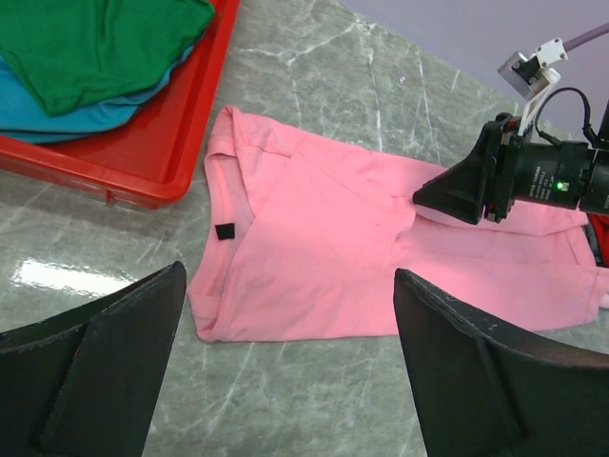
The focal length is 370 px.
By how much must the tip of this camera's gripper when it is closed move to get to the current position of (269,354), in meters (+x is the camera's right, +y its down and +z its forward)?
(-0.027, 0.103, 0.213)

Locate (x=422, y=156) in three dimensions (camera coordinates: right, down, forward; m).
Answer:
(0.173, -0.108, 0.540)

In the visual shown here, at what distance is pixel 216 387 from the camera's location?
333 millimetres

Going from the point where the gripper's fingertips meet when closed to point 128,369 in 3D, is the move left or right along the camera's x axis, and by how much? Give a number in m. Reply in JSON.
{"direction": "left", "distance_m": 0.042}

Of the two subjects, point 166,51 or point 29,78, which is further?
point 166,51

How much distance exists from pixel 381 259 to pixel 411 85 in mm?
300

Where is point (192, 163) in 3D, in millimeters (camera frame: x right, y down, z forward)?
(-90, -55, 303)

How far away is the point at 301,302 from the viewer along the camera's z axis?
0.384 m

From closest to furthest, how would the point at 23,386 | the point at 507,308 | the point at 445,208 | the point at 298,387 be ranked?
1. the point at 23,386
2. the point at 298,387
3. the point at 445,208
4. the point at 507,308

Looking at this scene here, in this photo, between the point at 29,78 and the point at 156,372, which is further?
the point at 29,78

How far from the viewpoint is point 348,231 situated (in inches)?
17.41

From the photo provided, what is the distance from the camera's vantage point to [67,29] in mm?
324

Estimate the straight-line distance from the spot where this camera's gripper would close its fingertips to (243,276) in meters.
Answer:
0.218

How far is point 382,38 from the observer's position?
1.897 feet

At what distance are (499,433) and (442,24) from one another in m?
0.651

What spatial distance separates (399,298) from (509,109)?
68.9 cm

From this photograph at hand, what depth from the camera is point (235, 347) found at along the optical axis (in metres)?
0.350

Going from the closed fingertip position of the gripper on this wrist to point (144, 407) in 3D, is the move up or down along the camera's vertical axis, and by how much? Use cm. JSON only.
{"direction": "down", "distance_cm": 3.6}

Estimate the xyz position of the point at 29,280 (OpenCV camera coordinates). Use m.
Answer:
(-0.219, 0.040, 0.295)

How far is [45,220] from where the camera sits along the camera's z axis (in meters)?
0.311

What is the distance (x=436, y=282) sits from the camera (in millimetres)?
482

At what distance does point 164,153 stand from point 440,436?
349 millimetres

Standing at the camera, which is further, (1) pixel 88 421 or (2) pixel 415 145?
(2) pixel 415 145

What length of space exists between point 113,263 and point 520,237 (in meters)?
0.577

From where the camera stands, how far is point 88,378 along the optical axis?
0.083m

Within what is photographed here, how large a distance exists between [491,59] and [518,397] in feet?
2.328

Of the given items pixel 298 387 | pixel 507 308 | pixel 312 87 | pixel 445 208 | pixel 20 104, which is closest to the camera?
pixel 20 104
